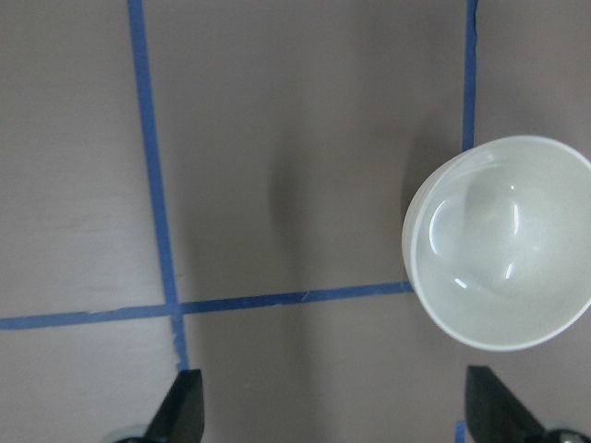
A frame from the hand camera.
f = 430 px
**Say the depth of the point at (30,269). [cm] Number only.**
31.5

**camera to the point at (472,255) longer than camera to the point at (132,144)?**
Yes.

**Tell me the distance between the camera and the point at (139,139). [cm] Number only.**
30.8

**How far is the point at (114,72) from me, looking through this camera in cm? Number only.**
29.7

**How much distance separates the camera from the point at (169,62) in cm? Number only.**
30.0

